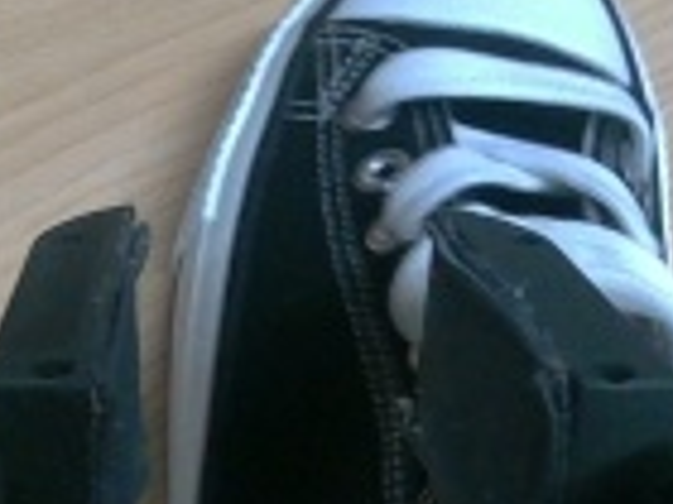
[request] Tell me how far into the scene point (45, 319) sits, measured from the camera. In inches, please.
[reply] 3.3 in
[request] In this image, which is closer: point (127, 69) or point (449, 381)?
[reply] Point (449, 381)
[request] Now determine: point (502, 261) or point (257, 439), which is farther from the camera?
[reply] Point (257, 439)
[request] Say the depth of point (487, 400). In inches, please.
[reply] 3.7 in
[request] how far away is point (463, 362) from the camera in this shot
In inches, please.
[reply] 3.9 in
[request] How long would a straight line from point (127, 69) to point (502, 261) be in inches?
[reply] 6.2 in
